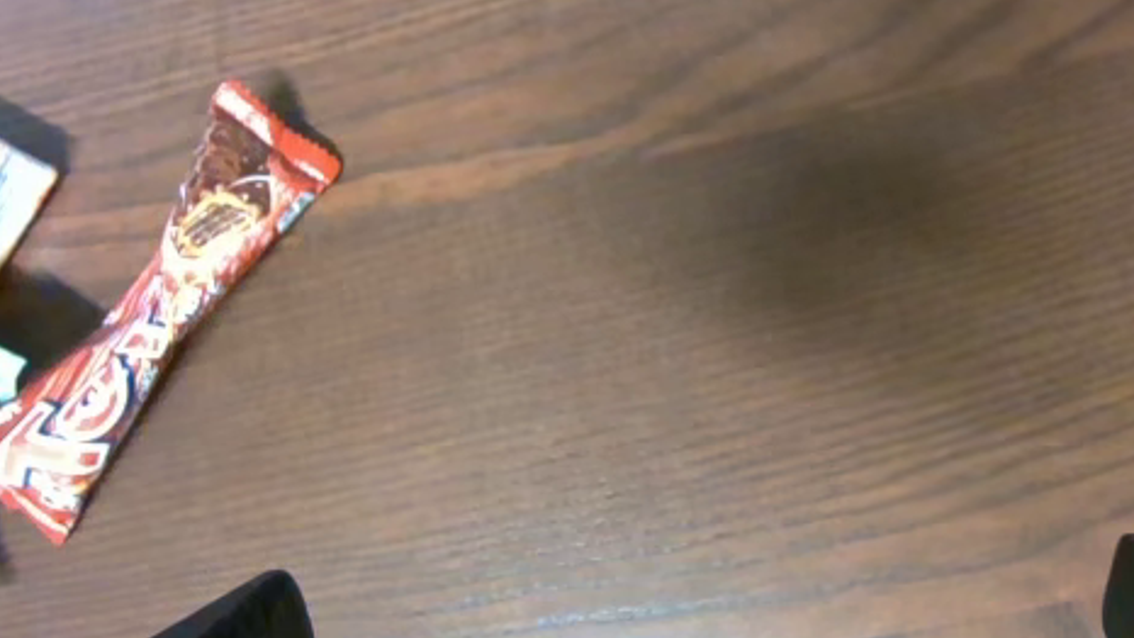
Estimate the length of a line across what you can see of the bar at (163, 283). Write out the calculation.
Physical span ≈ 17.1 cm
Opposite edges: (1, 500), (285, 123)
Span in pixels = √((285 − 1)² + (500 − 123)²) = 472 px
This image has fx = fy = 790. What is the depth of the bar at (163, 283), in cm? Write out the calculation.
Distance from the camera = focal length × physical span / span in pixels = 790 × 17.1 / 472 = 28.6 cm
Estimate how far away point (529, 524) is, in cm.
27.4
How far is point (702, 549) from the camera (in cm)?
26.5
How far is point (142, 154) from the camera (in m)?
0.325
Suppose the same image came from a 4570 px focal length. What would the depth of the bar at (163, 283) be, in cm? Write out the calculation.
Distance from the camera = focal length × physical span / span in pixels = 4570 × 17.1 / 472 = 165.6 cm
